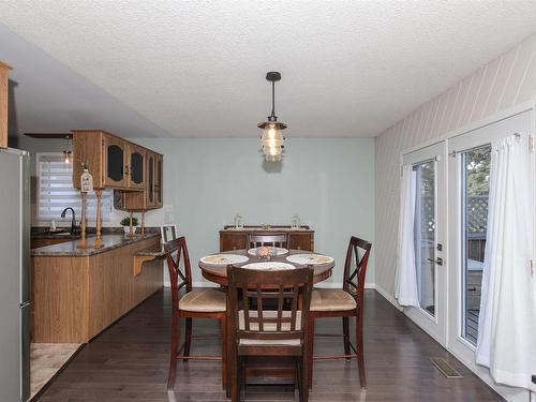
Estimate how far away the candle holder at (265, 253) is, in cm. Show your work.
Edge pixels: (256, 253), (273, 253)
Real span ~ 15.4 cm
Span in pixels = 273 - 256 = 17 px
Focal length ~ 320 px
Depth = focal length * real span / span in pixels = 320 * 15.4 / 17 = 289.9 cm
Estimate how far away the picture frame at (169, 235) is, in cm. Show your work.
Edge pixels: (164, 225), (164, 243)
Real span ~ 28.2 cm
Span in pixels = 243 - 225 = 18 px
Depth = focal length * real span / span in pixels = 320 * 28.2 / 18 = 501.3 cm
